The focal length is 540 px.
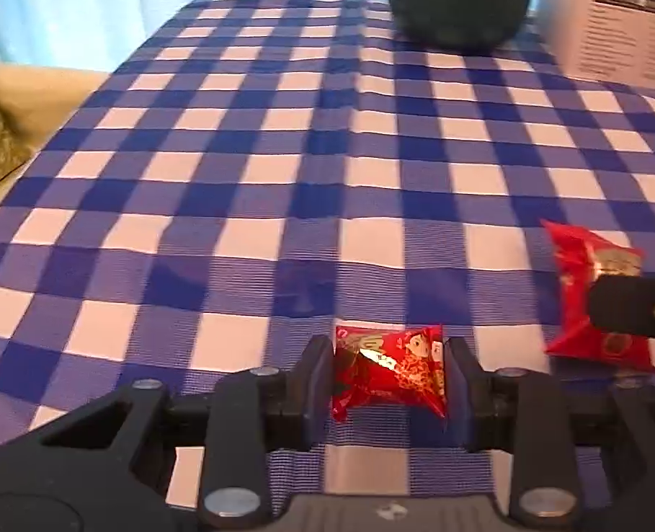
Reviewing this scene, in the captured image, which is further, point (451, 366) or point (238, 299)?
point (238, 299)

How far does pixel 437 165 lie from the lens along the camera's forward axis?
28.4cm

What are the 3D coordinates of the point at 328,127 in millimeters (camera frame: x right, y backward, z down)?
(0, -313, -82)

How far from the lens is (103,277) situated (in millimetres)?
229

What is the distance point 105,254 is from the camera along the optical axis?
0.783 ft

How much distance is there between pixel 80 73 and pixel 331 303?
82.9 cm

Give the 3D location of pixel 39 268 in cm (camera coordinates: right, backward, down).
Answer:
(-13.8, -23.2, 0.4)

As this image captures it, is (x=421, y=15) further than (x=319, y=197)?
Yes

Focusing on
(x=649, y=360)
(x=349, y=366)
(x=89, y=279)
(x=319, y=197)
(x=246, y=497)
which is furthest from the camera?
(x=319, y=197)

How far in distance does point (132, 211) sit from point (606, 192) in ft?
0.827

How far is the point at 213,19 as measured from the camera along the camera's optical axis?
1.533 feet

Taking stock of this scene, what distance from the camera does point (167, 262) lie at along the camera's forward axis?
9.29 inches

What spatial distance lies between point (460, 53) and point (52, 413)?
1.241ft

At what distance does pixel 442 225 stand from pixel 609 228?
0.088m

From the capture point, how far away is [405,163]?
0.285 metres

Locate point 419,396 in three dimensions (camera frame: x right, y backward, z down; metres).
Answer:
(0.024, -0.144, 0.036)

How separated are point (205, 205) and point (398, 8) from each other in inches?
10.20

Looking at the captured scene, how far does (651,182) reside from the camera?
0.272 meters

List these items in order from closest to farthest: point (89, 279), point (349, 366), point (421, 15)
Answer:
point (349, 366) → point (89, 279) → point (421, 15)

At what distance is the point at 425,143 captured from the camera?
0.301 m

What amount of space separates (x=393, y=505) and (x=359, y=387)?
3.42 inches

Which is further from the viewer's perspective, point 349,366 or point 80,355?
point 80,355

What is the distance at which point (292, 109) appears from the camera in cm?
32.9
